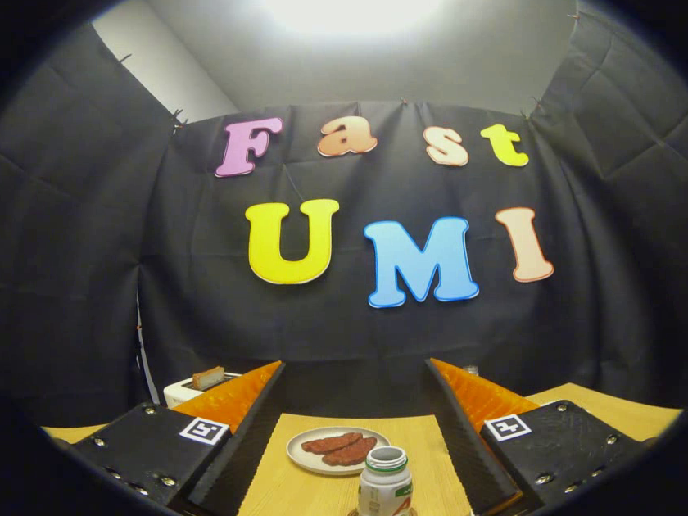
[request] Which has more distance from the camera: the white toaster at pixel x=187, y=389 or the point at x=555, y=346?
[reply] point at x=555, y=346
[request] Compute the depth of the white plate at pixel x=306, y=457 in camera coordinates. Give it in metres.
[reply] 0.350
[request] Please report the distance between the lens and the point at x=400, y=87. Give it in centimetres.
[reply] 154.6
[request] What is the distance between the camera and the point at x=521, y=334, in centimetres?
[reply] 68.4
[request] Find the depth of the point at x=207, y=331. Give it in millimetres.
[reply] 736
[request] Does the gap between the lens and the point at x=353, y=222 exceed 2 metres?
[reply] No.
